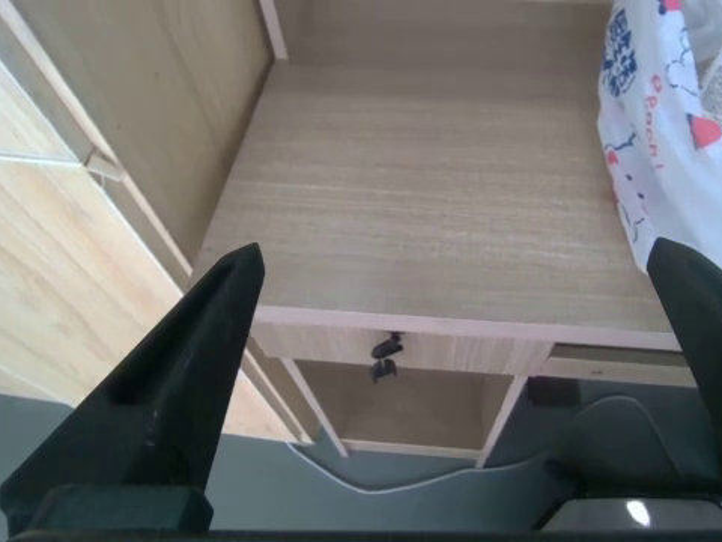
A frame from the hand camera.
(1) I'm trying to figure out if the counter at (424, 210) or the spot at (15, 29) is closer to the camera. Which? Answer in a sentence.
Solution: I'd say the spot at (15, 29).
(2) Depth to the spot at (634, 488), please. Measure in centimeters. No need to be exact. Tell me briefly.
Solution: 91 cm or so.
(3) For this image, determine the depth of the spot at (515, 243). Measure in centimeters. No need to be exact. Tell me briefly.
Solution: Depth: 41 cm.
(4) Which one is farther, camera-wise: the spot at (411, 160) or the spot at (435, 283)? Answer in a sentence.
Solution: That's the spot at (411, 160).
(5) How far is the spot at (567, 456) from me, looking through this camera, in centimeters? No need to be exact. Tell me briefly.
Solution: Approximately 94 cm.
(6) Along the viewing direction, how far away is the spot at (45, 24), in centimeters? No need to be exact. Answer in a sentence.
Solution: The depth is 30 cm.
